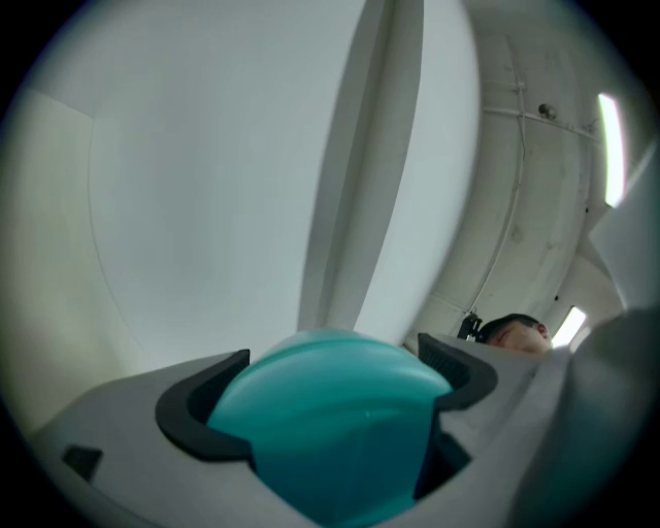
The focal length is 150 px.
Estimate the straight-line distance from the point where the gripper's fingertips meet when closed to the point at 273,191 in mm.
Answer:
349

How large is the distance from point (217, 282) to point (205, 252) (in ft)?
0.269

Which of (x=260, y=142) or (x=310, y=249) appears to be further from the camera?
(x=310, y=249)

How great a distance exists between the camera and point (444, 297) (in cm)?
156.5

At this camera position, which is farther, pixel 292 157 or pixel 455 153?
pixel 455 153

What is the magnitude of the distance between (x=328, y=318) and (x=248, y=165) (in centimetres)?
63.8

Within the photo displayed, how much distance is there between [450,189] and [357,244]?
666 millimetres

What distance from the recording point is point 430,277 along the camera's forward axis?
116.6cm

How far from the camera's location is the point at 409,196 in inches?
16.49

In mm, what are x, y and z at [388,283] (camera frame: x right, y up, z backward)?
(217, -77, -576)

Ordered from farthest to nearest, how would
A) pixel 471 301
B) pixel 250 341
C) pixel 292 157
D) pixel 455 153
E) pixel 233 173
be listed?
pixel 471 301 > pixel 455 153 > pixel 250 341 > pixel 292 157 > pixel 233 173

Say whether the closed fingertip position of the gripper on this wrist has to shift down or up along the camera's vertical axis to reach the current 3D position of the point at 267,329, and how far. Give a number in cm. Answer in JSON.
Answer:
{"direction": "down", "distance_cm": 18.1}

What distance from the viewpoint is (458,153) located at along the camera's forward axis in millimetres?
591

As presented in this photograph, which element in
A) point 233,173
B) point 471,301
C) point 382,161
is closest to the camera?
point 233,173

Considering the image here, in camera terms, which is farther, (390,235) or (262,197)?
(390,235)

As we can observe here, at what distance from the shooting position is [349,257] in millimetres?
544

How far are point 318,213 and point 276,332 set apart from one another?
448 mm

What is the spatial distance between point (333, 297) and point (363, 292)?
0.175 metres

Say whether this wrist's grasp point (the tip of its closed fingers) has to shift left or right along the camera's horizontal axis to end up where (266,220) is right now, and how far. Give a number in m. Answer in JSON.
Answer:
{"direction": "left", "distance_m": 0.167}

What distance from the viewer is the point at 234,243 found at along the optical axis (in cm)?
32.8

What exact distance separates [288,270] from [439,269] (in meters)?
1.497

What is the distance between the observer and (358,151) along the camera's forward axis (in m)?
0.422

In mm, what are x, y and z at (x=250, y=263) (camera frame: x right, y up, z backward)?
(-209, -1, -372)

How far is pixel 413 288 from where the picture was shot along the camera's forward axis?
2.887 feet

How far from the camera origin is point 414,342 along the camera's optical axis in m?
1.880

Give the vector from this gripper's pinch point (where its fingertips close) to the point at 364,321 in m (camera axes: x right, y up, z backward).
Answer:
(0.121, -0.177, -0.478)

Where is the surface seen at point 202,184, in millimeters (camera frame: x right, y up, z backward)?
(-254, 156, -235)
